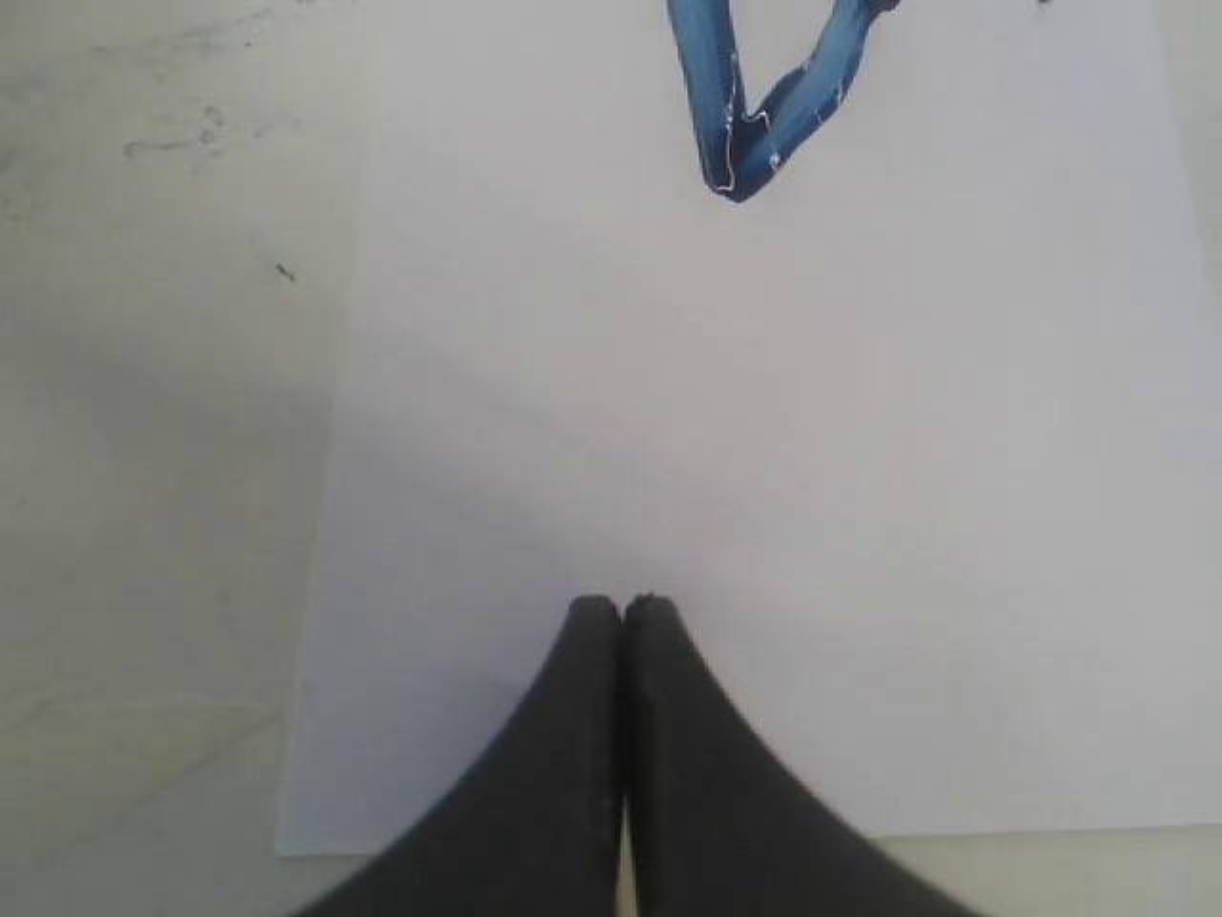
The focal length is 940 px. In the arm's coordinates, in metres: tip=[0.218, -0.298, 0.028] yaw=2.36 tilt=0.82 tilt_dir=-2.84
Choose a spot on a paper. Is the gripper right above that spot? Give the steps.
Paper: pixel (802, 497)
Spot straight below the gripper: (588, 673)
Error right in the image ≈ 0.039 m
Error up in the image ≈ 0.029 m
Image right, in the arm's axes = (cos(yaw), sin(yaw)) = (cos(2.36), sin(2.36)) = (-0.710, 0.704)
Image up, in the arm's axes = (-sin(yaw), cos(yaw)) = (-0.704, -0.710)
Move = error right * image right + error up * image up = 0.039 * (-0.710, 0.704) + 0.029 * (-0.704, -0.710) = (-0.048, 0.007) m
Goal = tip + move = (0.218, -0.298) + (-0.048, 0.007) = (0.170, -0.291) m
Length of the move = sqrt((-0.048)^2 + 0.007^2) = 0.049 m
Lined up (within 0.02 m)? 0.049 >= 0.02, so no
